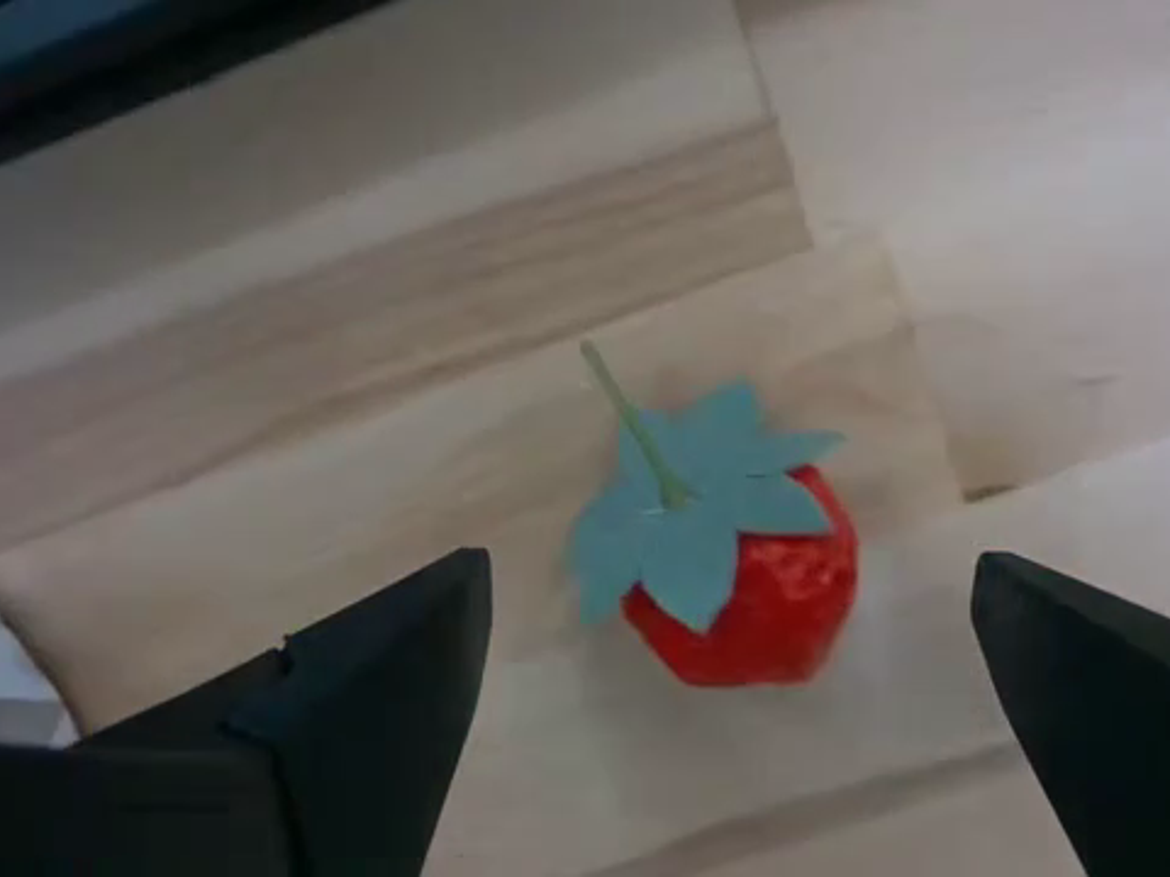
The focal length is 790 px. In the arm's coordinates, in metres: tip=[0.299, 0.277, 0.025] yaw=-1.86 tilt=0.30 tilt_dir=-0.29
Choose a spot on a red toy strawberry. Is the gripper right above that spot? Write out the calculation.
Red toy strawberry: at (732, 573)
Going straight down, the gripper lands at: (737, 583)
Gap right in the image ≈ -0.003 m
Gap up in the image ≈ 0.005 m
Image right, in the arm's axes = (cos(yaw), sin(yaw)) = (cos(-1.86), sin(-1.86)) = (-0.285, -0.958)
Image up, in the arm's axes = (-sin(yaw), cos(yaw)) = (0.958, -0.285)
Move = gap right × image right + gap up × image up = -0.003 × (-0.285, -0.958) + 0.005 × (0.958, -0.285) = (0.006, 0.001) m
Target = tip + move = (0.299, 0.277) + (0.006, 0.001) = (0.305, 0.278) m
Distance to move = √(0.006² + 0.001²) = 0.006 m
Lined up (within 0.02 m)? 0.006 < 0.02, so yes
